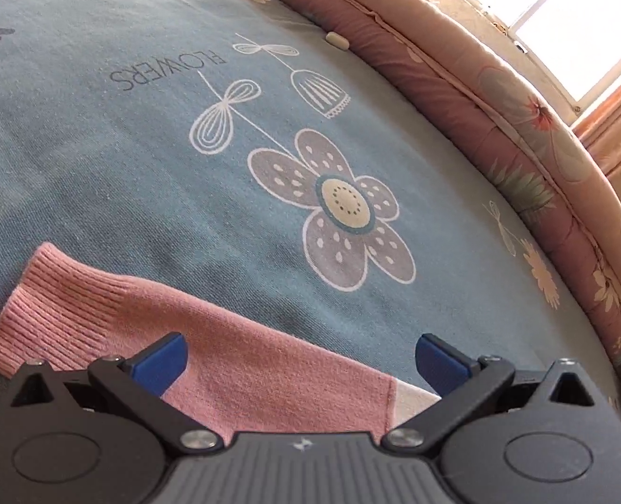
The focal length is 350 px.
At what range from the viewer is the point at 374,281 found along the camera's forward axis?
275 mm

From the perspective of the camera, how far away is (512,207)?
663mm

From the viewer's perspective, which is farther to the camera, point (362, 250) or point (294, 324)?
point (362, 250)

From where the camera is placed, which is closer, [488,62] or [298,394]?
[298,394]

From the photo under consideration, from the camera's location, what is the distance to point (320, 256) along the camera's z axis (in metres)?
0.258

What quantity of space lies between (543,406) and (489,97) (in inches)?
27.57

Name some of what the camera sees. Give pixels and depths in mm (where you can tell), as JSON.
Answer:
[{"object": "bed", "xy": [94, 133], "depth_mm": 198}, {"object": "window", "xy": [556, 6]}, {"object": "ribbed cuff", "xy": [37, 312], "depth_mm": 123}]

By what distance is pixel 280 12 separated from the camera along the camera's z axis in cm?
57.2

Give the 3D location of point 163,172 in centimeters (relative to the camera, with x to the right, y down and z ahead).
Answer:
(-9.7, -5.3, 21.4)

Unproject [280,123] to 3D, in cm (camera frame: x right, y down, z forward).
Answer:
(-2.9, -12.5, 32.6)

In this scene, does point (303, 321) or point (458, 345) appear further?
point (458, 345)

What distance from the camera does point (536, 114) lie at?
1.840ft

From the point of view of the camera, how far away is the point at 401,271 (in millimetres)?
303

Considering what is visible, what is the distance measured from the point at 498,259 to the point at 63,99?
532 mm

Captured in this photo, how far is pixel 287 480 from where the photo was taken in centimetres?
5.0

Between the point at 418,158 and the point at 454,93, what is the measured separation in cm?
26.9

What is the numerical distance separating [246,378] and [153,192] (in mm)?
124

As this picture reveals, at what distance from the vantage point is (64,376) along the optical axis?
0.248 feet
